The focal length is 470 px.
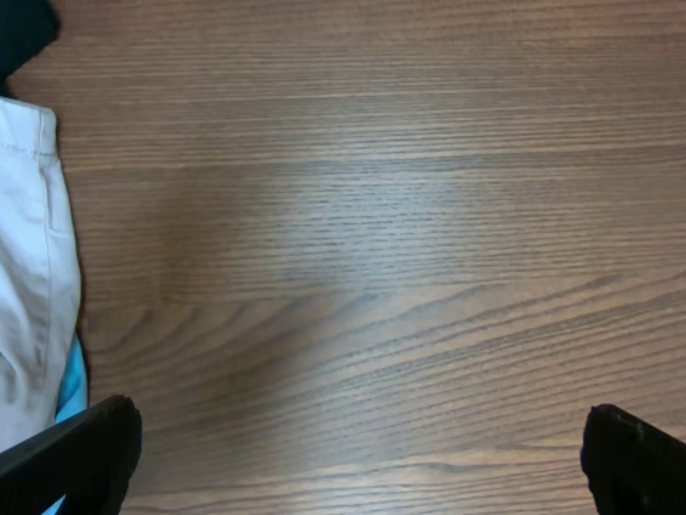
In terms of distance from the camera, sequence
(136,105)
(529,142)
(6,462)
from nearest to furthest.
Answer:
(6,462) → (136,105) → (529,142)

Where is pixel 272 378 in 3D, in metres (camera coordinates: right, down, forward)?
(-0.047, 0.081, 0.314)

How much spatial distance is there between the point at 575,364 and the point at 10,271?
0.374 m

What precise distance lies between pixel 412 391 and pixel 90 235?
0.774 feet

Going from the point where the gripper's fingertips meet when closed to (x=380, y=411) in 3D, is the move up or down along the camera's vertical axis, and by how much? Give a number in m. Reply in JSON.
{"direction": "down", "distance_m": 0.073}

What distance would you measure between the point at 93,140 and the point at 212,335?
0.144 meters

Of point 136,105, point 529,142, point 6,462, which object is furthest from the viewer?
point 529,142

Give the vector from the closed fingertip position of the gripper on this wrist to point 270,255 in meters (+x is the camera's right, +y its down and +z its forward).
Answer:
(-0.051, -0.035, 0.217)

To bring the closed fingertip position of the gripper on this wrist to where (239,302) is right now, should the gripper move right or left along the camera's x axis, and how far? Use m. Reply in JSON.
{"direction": "left", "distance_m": 0.072}

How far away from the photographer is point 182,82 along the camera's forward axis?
303 millimetres

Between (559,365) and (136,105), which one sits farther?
(559,365)

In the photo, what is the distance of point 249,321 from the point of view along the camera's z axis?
0.312m

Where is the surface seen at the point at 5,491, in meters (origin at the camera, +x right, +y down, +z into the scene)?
(-0.045, 0.031, 0.063)

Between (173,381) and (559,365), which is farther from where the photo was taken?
(559,365)

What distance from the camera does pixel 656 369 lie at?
1.134 ft

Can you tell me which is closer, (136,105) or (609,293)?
(136,105)

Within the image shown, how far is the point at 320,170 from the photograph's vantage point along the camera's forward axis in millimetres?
314

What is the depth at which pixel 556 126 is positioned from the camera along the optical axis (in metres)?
0.330

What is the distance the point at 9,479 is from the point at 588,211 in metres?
0.359

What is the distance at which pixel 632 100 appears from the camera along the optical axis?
0.336 metres

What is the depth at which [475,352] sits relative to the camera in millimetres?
329

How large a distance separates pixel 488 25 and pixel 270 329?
261 millimetres

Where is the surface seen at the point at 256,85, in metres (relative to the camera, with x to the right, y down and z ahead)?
(-0.056, -0.113, 0.307)

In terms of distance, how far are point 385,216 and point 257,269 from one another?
0.093 m

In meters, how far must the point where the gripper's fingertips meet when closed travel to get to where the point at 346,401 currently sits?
0.234

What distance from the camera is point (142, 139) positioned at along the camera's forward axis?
301 millimetres

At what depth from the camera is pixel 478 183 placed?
0.325 metres
